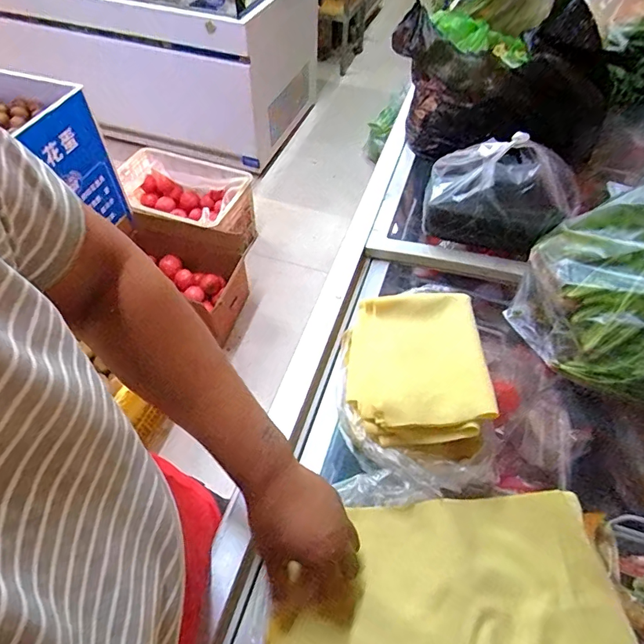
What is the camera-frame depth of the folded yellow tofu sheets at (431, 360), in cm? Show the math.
Edge pixels: (422, 292), (422, 445)
True span parallel to the image plane: about 19.3 cm
Span in pixels = 445 - 292 = 153 px
Focal length: about 440 px
Distance = focal length * true span / span in pixels = 440 * 19.3 / 153 = 55.5 cm
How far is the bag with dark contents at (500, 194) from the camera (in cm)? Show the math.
Edge pixels: (424, 194), (579, 194)
True span parallel to the image plane: about 24.1 cm
Span in pixels = 579 - 424 = 155 px
Distance = focal length * true span / span in pixels = 440 * 24.1 / 155 = 68.4 cm
